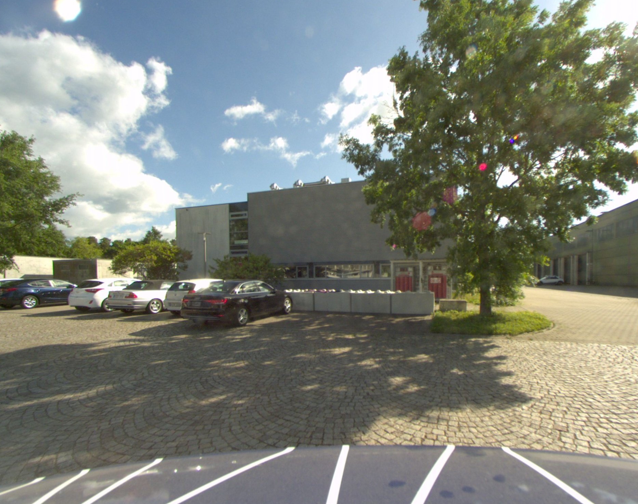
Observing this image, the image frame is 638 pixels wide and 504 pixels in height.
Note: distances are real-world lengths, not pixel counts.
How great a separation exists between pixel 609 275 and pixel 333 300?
46.9 meters

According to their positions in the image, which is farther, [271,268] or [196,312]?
[271,268]

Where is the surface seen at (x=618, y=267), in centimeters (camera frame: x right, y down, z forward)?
(3827, 188, 3639)

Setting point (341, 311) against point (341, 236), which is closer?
point (341, 311)

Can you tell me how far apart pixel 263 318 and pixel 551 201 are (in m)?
9.08

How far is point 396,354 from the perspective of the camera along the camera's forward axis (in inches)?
247

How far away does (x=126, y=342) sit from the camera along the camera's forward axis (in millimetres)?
8507

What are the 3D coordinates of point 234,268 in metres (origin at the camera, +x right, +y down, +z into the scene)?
(-5.26, 1.12, 20.60)

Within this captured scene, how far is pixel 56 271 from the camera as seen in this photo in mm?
46201

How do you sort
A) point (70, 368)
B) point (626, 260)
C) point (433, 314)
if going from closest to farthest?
point (70, 368)
point (433, 314)
point (626, 260)

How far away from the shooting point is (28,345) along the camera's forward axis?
8.67m

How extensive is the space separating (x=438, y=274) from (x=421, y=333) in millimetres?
7670

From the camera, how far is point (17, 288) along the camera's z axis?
52.2ft

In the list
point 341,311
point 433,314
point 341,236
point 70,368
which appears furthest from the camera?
point 341,236

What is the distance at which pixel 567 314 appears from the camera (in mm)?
11150

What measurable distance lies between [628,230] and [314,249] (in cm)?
3893

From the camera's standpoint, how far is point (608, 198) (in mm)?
6524

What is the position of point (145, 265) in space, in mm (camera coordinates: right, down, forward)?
(-11443, 1037, 22082)

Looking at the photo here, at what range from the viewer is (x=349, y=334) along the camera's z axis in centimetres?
855

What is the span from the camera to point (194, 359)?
6616 mm

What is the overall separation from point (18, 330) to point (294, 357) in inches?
395

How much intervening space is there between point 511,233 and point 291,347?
7719mm
